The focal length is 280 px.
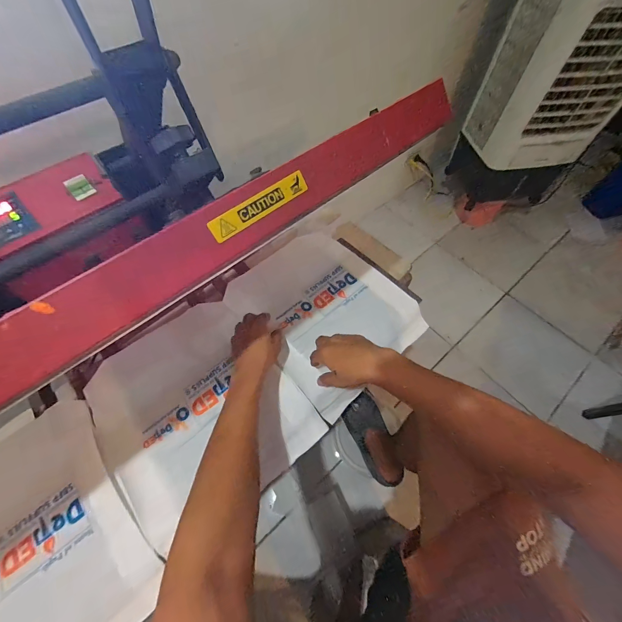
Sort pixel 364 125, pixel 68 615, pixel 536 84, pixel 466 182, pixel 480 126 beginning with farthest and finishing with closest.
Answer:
pixel 466 182 → pixel 480 126 → pixel 536 84 → pixel 68 615 → pixel 364 125

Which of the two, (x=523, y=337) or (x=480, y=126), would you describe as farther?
(x=523, y=337)

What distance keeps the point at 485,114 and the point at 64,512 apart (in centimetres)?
163.7

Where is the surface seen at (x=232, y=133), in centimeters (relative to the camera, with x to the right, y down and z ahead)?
(-20.4, -46.3, 73.6)

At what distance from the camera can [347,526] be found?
0.775 meters

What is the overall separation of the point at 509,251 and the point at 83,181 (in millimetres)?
1557

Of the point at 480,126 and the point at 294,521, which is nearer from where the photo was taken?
the point at 294,521

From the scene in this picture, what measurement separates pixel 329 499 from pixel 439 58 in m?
1.849

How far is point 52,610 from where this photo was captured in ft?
1.351

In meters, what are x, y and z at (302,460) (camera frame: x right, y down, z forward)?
(-0.029, 0.521, 0.987)

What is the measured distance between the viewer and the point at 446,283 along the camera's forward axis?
5.193 ft

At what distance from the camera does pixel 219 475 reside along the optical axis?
32.1cm

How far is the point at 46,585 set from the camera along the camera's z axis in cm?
42.3

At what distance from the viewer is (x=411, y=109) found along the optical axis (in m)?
0.336

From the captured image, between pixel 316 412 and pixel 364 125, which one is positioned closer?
pixel 364 125

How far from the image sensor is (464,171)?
1286mm

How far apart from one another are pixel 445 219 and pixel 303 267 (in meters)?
1.092

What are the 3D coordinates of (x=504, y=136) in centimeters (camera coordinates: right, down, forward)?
(72.1, -64.9, 105.3)

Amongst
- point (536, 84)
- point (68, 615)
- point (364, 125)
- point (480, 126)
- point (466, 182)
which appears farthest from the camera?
point (466, 182)

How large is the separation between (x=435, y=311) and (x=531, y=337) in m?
0.491

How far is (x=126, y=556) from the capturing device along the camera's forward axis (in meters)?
0.434

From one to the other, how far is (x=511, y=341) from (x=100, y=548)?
1583mm

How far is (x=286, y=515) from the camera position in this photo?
0.916 metres
